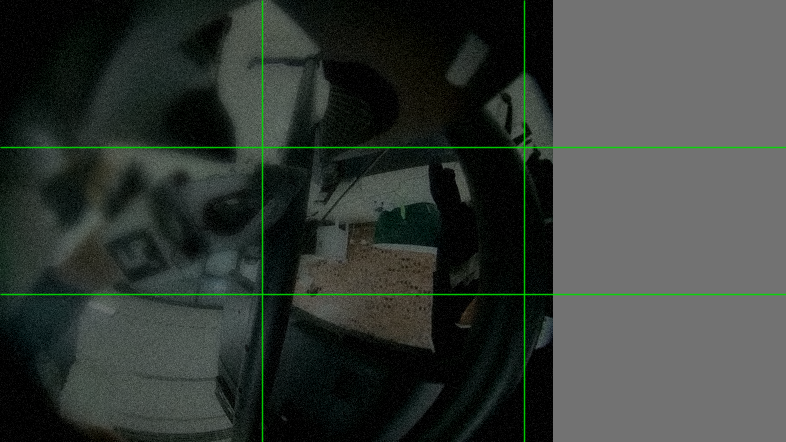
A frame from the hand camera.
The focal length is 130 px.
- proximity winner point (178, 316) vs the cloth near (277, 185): the cloth near (277, 185)
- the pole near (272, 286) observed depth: 143mm
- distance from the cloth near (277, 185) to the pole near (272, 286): 111mm
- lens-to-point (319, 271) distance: 2949mm
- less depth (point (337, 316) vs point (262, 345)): point (262, 345)
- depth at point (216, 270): 3152mm
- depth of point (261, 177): 112mm
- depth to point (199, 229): 138mm
